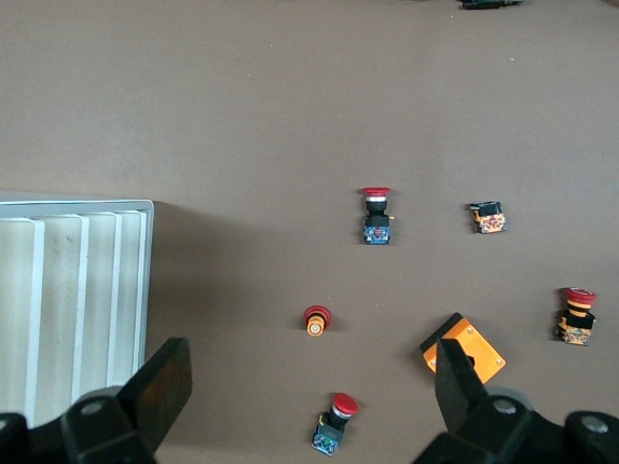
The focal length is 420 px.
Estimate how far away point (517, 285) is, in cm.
60.1
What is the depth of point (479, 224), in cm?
58.0
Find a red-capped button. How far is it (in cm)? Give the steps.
Position in the image: (346, 405)
Edges: (334, 398), (357, 411)
Size in pixels = sqrt((357 - 334)**2 + (411 - 398)**2) = 26 px
Actual size ~ 3.6 cm
Distance = focal length * actual size / size in pixels = 420 * 3.6 / 26 = 58.2 cm
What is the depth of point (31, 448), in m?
0.099
